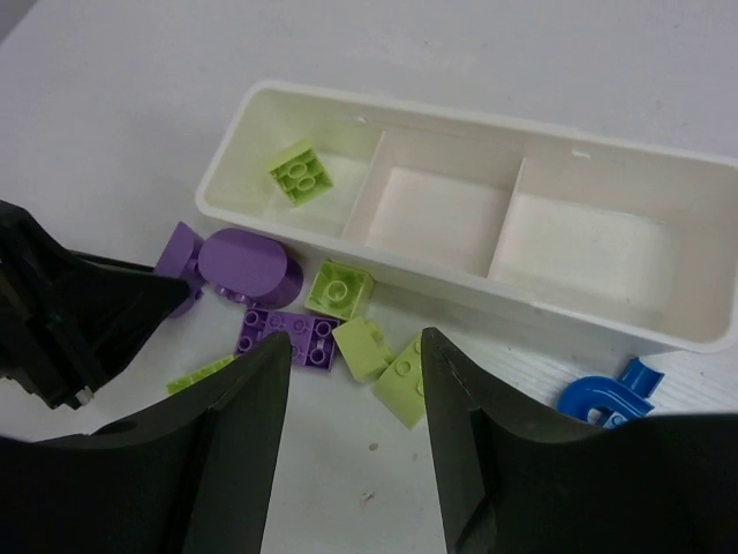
- Measuring sideways from the white three-compartment tray seen at column 539, row 224, which edge of the frame, right or left, could a ruler reach only in the longest distance?
- Left
- Measuring the purple lego seen at column 247, row 266's sideways offset from the gripper along the camera's right-to-left axis, is it positive or negative?
- Positive
- Hit the purple lego seen at column 247, row 266 from its right side, as seen in the image: would it move toward the picture's middle?
- No
